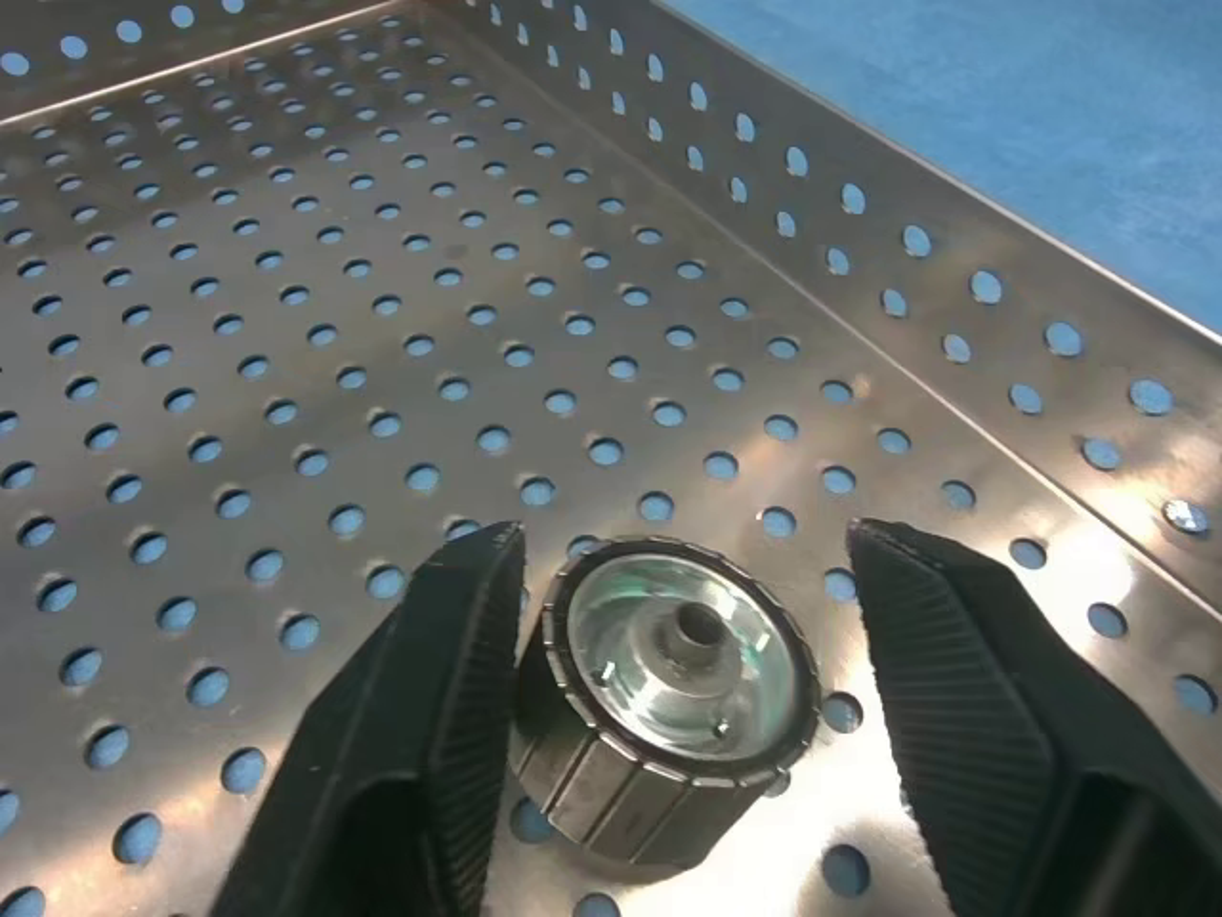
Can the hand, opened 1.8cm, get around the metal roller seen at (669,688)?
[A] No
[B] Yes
[A]
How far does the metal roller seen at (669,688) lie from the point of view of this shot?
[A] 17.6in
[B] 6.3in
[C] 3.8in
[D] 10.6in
[C]
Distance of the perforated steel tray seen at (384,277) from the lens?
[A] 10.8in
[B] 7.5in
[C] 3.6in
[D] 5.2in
[B]
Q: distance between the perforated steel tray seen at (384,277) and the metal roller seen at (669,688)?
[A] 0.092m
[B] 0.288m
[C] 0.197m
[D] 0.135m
[D]
